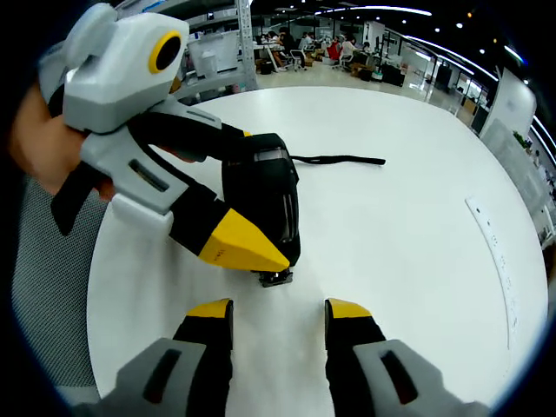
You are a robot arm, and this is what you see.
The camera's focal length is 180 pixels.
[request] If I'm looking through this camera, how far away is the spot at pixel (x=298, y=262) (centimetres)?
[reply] 15.0 centimetres
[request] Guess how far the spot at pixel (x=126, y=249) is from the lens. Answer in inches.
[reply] 6.3 inches
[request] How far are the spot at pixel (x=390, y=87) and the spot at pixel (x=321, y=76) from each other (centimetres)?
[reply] 173.3 centimetres
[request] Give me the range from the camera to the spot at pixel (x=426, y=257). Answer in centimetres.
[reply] 14.2 centimetres
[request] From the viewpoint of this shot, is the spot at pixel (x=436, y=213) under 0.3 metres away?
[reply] yes
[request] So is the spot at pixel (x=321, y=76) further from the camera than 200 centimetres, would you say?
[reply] yes
